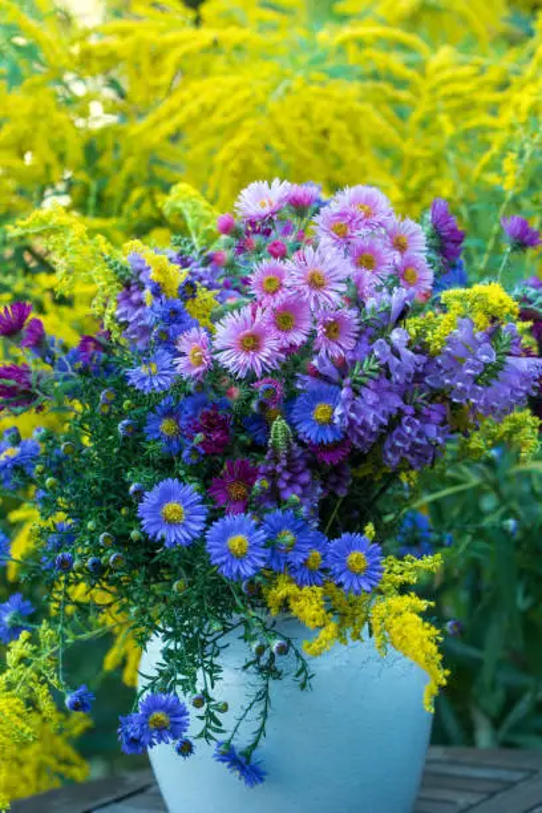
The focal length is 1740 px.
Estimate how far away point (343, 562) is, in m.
1.03
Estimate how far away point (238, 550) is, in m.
1.01
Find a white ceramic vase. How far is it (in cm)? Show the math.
Pixel: (311, 739)
Edges: (154, 768), (431, 718)
Span in the image = sqrt((431 - 154)^2 + (768 - 718)^2) = 281 px
True span: about 17.8 cm
Distance from the camera = focal length * true span / span in the image = 1740 * 17.8 / 281 = 110.2 cm
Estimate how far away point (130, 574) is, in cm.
107.6
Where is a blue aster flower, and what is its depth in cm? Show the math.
Pixel: (173, 513)
Edges: (145, 494), (201, 532)
Span in the image = sqrt((201 - 145)^2 + (532 - 494)^2) = 68 px
True span: about 3.9 cm
Distance from the camera = focal length * true span / span in the image = 1740 * 3.9 / 68 = 99.8 cm
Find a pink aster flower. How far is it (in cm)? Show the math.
Pixel: (246, 343)
Edges: (227, 315), (265, 371)
Span in the image = sqrt((265 - 227)^2 + (371 - 315)^2) = 68 px
True span: about 4.0 cm
Distance from the camera = focal length * true span / span in the image = 1740 * 4.0 / 68 = 102.4 cm
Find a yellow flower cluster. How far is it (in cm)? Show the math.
Pixel: (369, 611)
Edges: (266, 591), (439, 632)
Span in the image = sqrt((439 - 266)^2 + (632 - 591)^2) = 178 px
True span: about 10.5 cm
Distance from the camera = focal length * true span / span in the image = 1740 * 10.5 / 178 = 102.6 cm
